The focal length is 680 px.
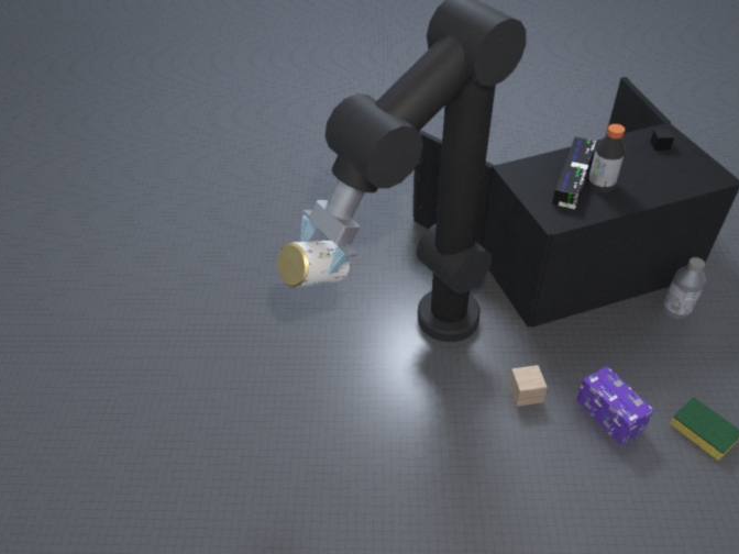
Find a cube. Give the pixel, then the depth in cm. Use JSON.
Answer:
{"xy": [527, 385], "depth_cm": 135.7}

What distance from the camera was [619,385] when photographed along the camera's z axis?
1.332 m

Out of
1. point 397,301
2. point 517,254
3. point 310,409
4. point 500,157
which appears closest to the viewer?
point 310,409

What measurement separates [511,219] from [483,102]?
15.80 inches

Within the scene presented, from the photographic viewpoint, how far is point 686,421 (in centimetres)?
132.2

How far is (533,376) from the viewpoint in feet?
4.500

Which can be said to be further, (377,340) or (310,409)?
(377,340)

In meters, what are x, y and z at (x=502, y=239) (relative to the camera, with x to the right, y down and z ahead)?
(0.297, -0.085, 1.539)

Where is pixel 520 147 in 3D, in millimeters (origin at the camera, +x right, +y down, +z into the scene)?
(440, -376, 2004)

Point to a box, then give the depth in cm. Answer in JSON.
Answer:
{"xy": [614, 405], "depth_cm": 130.1}

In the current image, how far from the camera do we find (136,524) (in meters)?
1.227

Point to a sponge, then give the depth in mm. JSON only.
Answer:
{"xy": [706, 428], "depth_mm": 1311}

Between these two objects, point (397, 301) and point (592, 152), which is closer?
point (592, 152)

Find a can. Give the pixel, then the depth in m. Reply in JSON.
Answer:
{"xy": [309, 264], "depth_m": 1.103}

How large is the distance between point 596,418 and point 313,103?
4.421 feet

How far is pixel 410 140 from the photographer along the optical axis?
3.357 feet

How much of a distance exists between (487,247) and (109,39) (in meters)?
1.796

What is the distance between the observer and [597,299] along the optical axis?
5.058 ft

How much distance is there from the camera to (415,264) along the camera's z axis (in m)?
1.679

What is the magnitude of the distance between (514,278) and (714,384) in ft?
1.481

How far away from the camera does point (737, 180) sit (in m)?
1.431
